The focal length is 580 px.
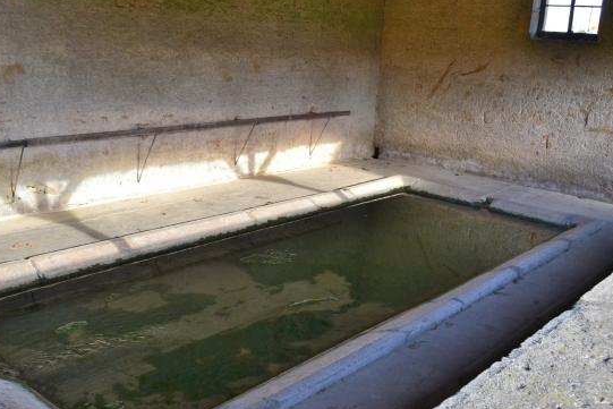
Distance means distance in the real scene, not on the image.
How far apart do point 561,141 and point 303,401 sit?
5.67 meters

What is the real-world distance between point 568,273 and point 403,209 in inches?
94.3

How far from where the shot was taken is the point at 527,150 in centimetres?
742

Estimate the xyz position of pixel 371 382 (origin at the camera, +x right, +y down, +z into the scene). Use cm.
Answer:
(32, 89, 290)

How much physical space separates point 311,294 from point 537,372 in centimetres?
245

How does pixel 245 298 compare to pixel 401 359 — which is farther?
pixel 245 298

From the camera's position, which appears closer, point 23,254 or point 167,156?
point 23,254

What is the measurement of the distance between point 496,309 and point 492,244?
185cm

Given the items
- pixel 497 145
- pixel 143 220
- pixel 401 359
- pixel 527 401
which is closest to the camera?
pixel 527 401

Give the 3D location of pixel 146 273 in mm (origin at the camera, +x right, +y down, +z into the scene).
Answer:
(-1227, 532, 4474)

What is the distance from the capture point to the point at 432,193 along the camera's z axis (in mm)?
7177

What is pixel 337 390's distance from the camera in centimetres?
281

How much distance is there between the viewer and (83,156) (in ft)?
18.7

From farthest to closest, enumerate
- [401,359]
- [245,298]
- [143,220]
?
[143,220] > [245,298] > [401,359]

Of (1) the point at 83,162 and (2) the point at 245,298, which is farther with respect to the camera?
(1) the point at 83,162

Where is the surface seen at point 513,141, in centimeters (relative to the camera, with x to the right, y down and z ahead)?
(267, -81, 751)

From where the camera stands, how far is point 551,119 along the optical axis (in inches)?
282

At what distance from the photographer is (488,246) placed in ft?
18.0

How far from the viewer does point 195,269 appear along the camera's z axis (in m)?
4.62

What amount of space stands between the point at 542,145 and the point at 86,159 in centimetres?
533

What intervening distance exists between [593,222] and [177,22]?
4.70m

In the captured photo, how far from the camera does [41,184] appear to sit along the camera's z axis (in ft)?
17.8

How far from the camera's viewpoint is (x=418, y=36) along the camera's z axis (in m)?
8.12
